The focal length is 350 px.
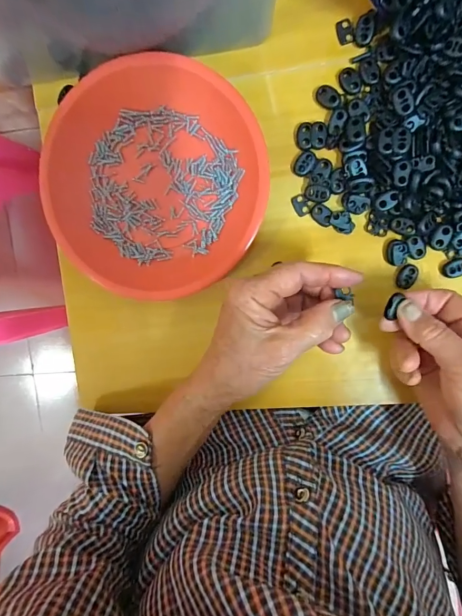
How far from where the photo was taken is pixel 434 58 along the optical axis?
0.270 metres

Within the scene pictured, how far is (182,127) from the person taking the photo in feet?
1.019

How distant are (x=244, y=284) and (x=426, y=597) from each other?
0.910 ft

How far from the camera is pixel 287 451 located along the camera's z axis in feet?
0.961

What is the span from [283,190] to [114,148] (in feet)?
0.513

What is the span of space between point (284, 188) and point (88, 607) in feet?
1.110

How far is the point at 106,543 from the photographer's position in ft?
0.930

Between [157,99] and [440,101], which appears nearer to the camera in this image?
[440,101]

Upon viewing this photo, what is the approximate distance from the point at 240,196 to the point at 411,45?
17.1 cm

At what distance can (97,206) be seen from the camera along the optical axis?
0.328 metres

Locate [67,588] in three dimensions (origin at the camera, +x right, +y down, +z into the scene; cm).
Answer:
(-10.5, 18.1, 22.7)

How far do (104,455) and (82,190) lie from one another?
234mm

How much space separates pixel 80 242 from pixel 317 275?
0.213 meters

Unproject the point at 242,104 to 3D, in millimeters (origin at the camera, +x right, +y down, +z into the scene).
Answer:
(9, -161, 280)

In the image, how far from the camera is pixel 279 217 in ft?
1.026

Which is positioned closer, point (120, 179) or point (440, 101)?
point (440, 101)

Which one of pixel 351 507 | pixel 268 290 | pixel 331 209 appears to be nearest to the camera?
pixel 268 290

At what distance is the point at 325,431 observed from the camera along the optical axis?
327mm

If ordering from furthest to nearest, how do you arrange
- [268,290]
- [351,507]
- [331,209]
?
[331,209], [351,507], [268,290]

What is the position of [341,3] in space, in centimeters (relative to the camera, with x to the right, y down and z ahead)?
(8.8, -24.3, 28.2)

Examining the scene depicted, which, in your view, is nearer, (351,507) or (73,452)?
(351,507)

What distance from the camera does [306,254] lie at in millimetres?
317

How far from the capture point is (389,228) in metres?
0.301
